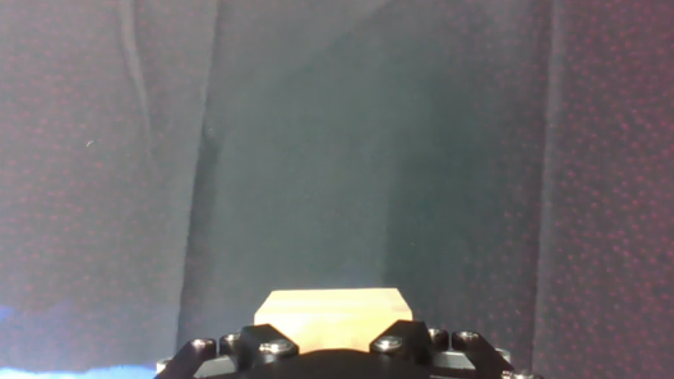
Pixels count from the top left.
Now find how far point <351, 37> is from point <121, 342>. In inches, please.
Approx. 9.1 in.
Quick sanity check: point <351, 37> more than 30 in out from the camera? (yes/no)
No.
Compute the norm of the vector from point <134, 240> to point <401, 197>. In inches, please.
Approx. 6.5 in.
Camera-to-point <121, 342> range? In inches, please.
Approx. 13.8 in.
